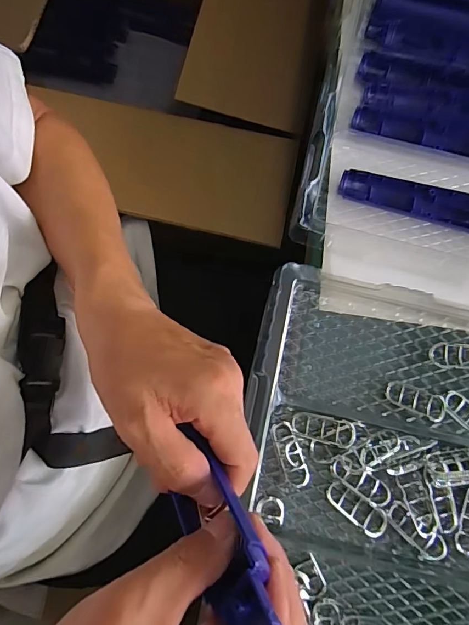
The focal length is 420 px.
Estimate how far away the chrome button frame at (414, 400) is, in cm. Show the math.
Edge pixels: (383, 391), (446, 413)
Actual size: about 5.9 cm
Apparent size = sqrt((446 - 383)^2 + (413 - 391)^2) = 67 px
Distance from the camera = focal length * actual size / apparent size = 420 * 5.9 / 67 = 37.0 cm
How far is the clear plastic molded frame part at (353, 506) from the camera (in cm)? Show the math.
Edge pixels: (329, 486), (385, 531)
Actual size: about 6.0 cm
Apparent size = sqrt((385 - 329)^2 + (531 - 486)^2) = 72 px
Distance from the camera = focal length * actual size / apparent size = 420 * 6.0 / 72 = 35.0 cm
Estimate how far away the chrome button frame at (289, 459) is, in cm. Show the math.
Edge pixels: (281, 421), (301, 489)
Actual size: about 5.9 cm
Apparent size = sqrt((301 - 281)^2 + (489 - 421)^2) = 71 px
Distance from the camera = focal length * actual size / apparent size = 420 * 5.9 / 71 = 34.9 cm
